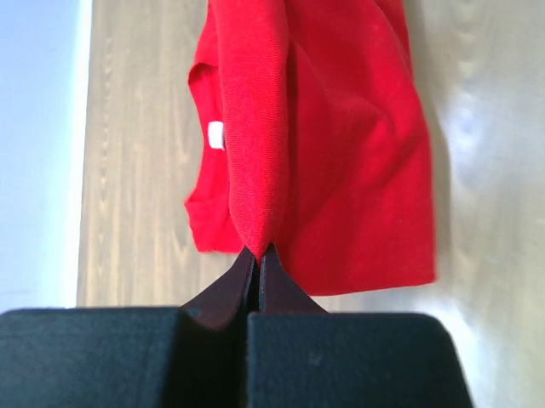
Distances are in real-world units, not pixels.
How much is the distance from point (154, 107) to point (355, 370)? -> 0.435 m
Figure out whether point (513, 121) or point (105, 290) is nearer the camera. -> point (513, 121)
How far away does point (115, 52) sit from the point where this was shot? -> 0.470 m
